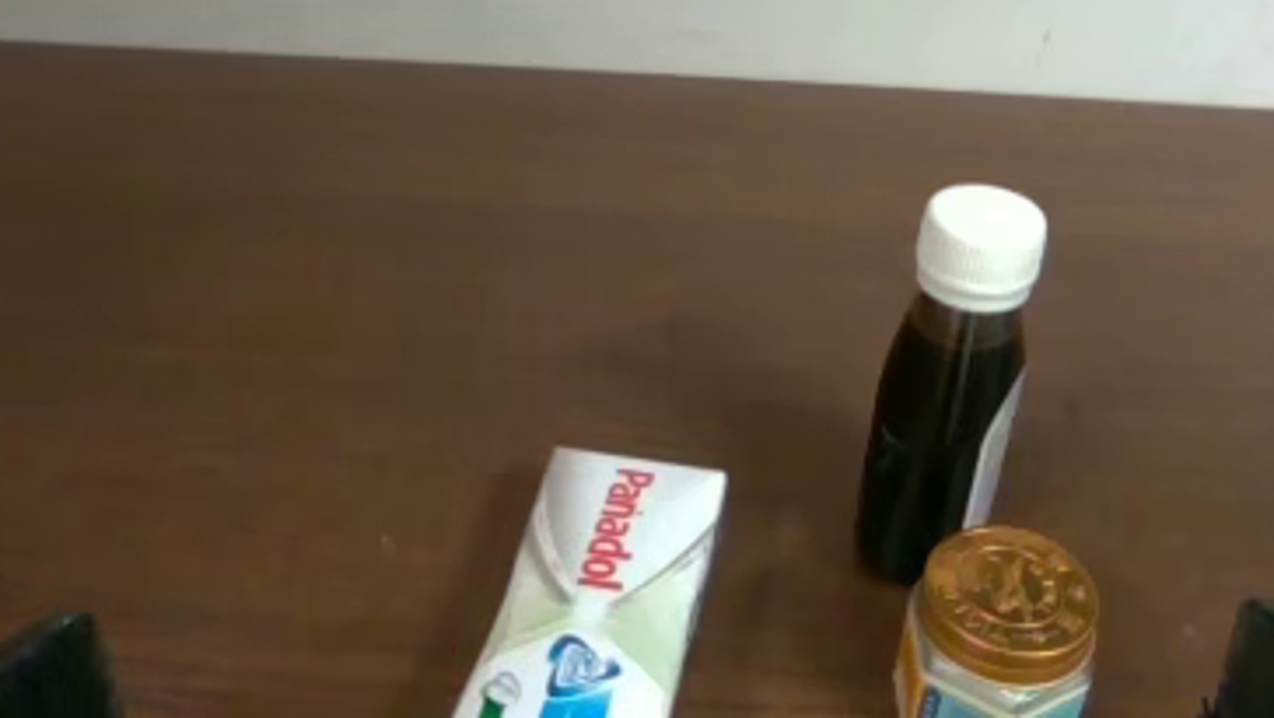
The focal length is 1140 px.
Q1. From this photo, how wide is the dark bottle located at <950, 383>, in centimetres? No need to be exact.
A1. It's about 4 cm across.

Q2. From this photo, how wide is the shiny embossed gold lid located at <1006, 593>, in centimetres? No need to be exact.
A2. It's about 4 cm across.

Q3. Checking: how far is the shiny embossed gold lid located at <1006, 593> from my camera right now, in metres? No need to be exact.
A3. Approximately 0.26 m.

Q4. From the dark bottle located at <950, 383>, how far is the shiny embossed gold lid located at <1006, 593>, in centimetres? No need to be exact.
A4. Around 6 cm, point to point.

